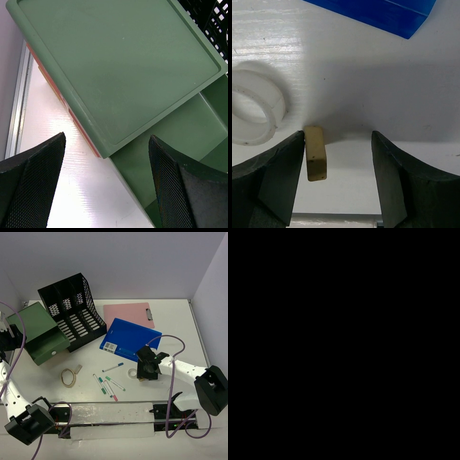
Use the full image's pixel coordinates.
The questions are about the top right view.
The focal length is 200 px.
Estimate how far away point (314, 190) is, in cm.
19.3
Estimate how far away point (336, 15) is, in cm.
10.4
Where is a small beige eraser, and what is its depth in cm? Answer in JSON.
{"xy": [315, 153], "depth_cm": 13.0}
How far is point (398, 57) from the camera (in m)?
0.115
